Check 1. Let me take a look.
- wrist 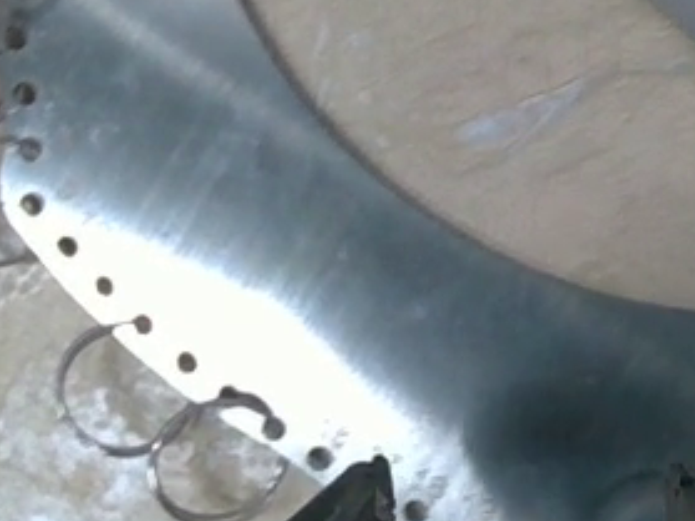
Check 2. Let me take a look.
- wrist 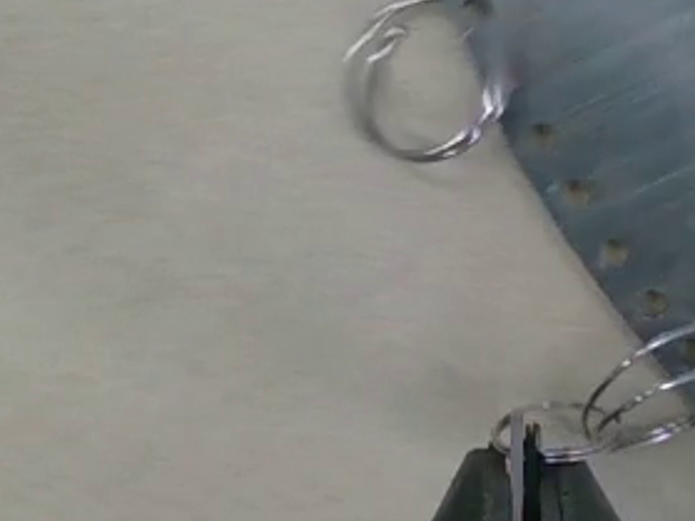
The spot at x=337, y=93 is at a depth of 15.6 centimeters.
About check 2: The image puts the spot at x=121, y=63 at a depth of 16.3 centimeters.
